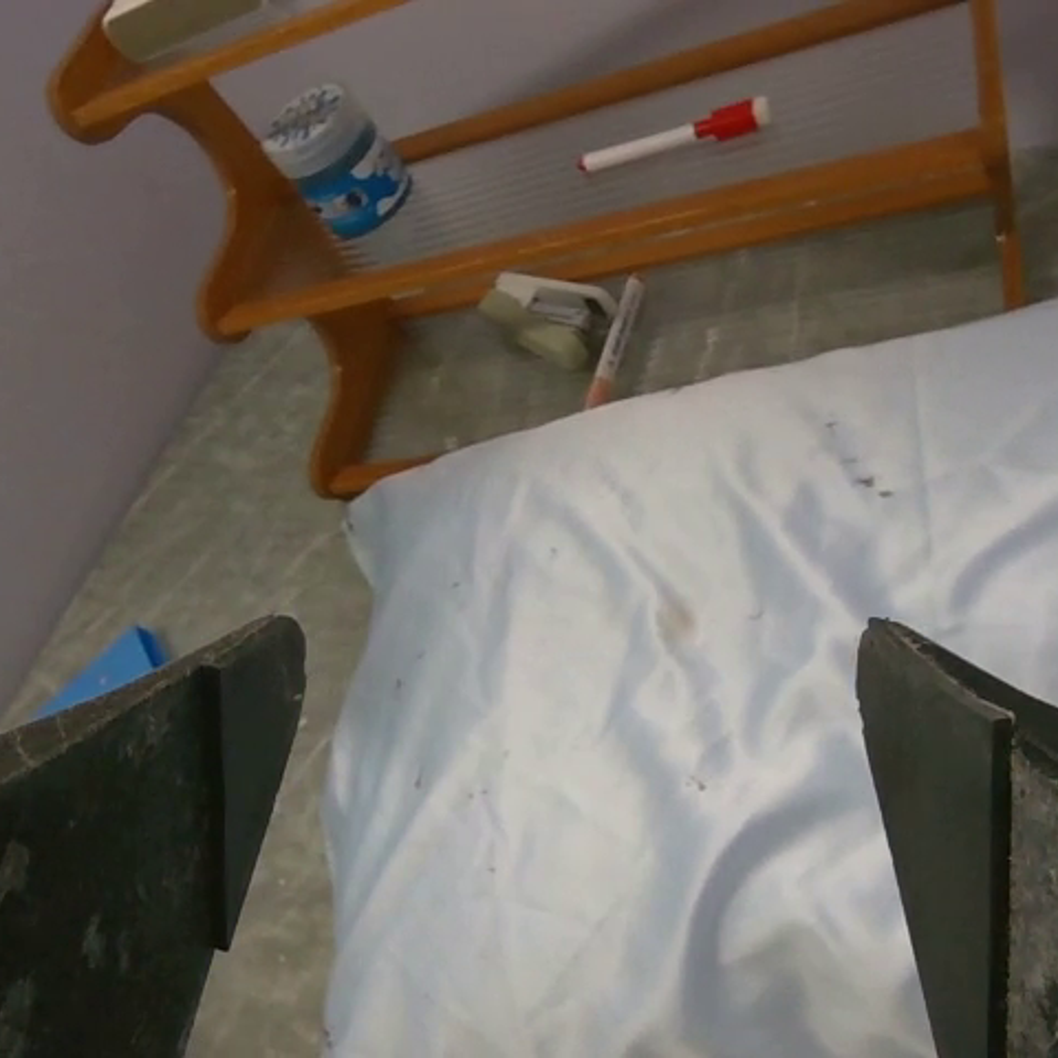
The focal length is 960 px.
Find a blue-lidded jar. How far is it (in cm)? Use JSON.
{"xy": [327, 148], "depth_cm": 56.6}
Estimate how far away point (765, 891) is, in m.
0.311
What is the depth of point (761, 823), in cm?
31.4
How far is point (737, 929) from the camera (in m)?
0.315
